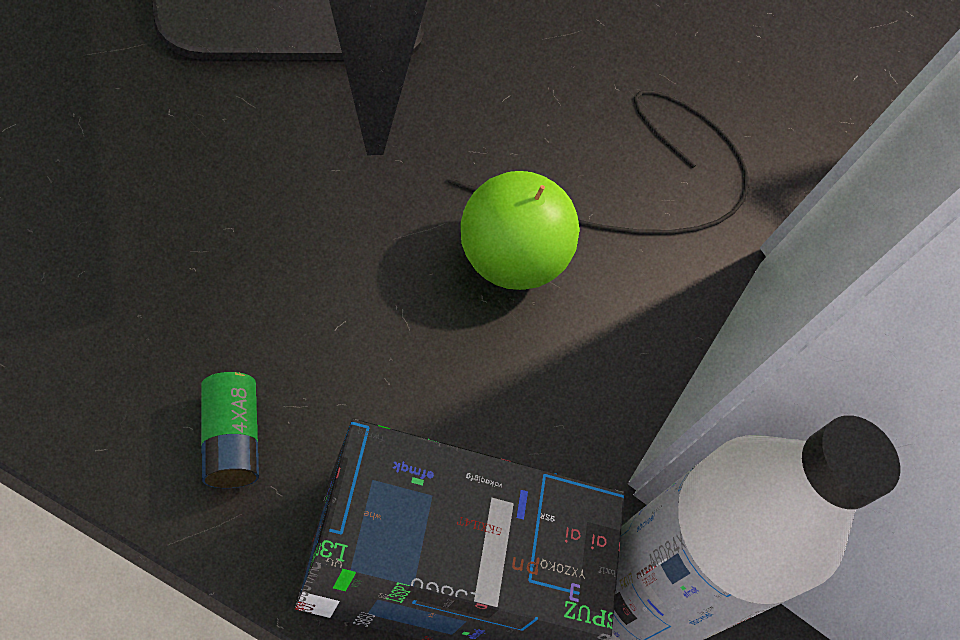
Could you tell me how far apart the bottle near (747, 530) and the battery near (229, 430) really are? 24 cm
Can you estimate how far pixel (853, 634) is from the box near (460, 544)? 23 cm
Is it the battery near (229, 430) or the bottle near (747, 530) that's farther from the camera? the battery
